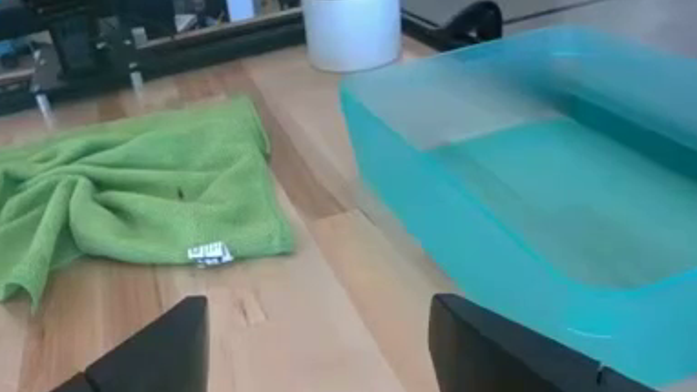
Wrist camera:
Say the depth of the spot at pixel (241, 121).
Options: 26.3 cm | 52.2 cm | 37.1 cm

52.2 cm

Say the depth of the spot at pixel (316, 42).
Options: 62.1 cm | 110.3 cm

62.1 cm

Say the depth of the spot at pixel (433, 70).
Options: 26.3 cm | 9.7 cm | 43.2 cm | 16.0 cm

43.2 cm

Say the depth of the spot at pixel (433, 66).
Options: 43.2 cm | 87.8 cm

43.2 cm

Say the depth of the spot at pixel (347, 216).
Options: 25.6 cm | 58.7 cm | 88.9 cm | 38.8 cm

38.8 cm

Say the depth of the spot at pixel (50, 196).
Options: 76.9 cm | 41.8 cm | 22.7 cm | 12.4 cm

41.8 cm

